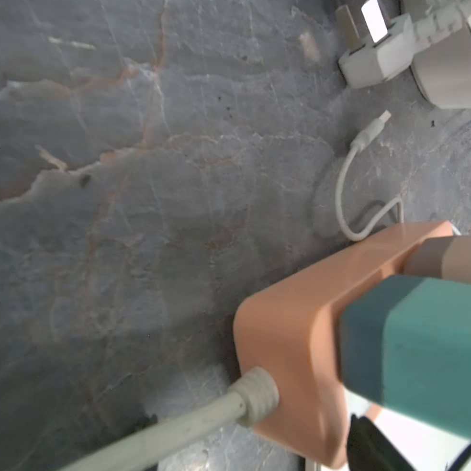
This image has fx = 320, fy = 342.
Do you know how far the fingertips are from the teal charger?
=> About 5.8 centimetres.
